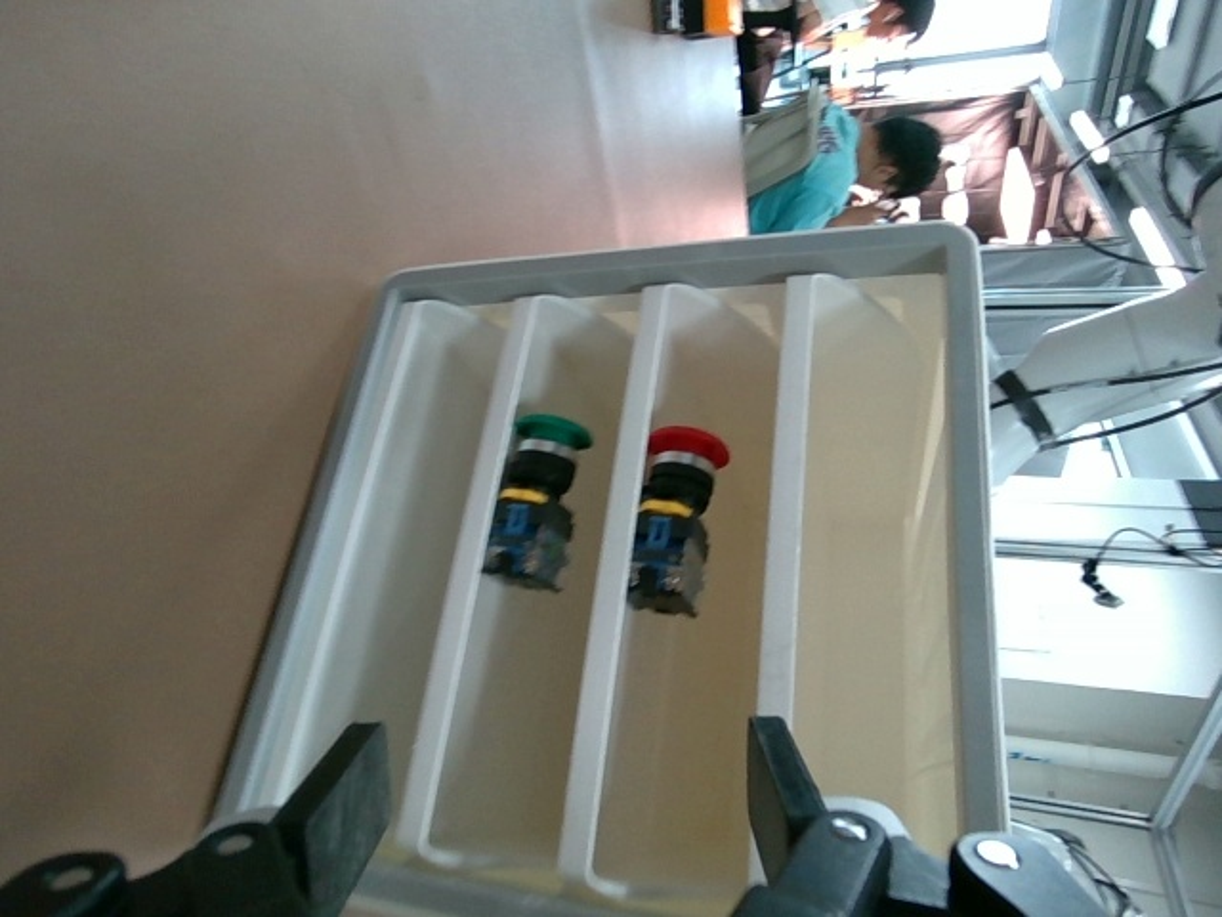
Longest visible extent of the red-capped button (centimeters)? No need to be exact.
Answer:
8 cm
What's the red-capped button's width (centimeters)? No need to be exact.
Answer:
3 cm
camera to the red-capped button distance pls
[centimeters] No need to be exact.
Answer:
30 cm
